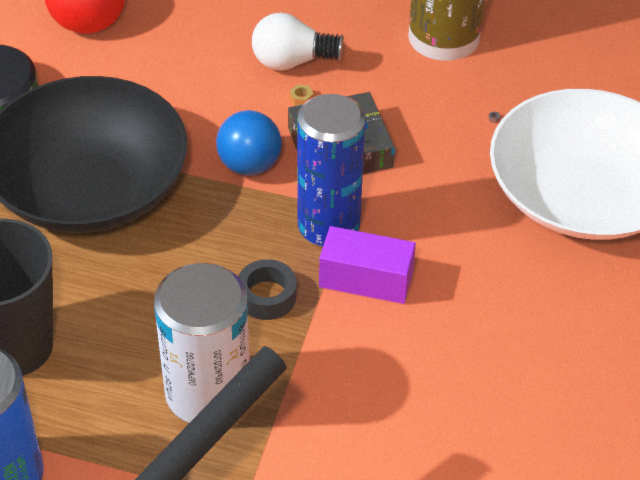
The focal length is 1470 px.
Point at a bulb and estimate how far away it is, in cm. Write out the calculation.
Position in the image: (292, 42)
Edges: (252, 42), (343, 42)
Size in pixels = 343 - 252 = 91 px
Actual size ≈ 8.4 cm
Distance = focal length · actual size / size in pixels = 1470 · 8.4 / 91 = 135.7 cm
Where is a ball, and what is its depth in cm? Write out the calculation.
Position in the image: (248, 142)
Edges: (238, 112), (259, 173)
Size in pixels = √((259 - 238)² + (173 - 112)²) = 65 px
Actual size ≈ 5.6 cm
Distance = focal length · actual size / size in pixels = 1470 · 5.6 / 65 = 126.6 cm
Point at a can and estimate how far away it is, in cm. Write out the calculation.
Position in the image: (200, 334)
Edges: (159, 346), (248, 336)
Size in pixels = √((248 - 159)² + (346 - 336)²) = 90 px
Actual size ≈ 6.5 cm
Distance = focal length · actual size / size in pixels = 1470 · 6.5 / 90 = 106.2 cm
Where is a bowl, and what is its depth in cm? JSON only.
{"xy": [573, 162], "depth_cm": 130.1}
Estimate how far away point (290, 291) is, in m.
1.18
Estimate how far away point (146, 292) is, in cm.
120.4
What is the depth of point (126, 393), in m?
1.14
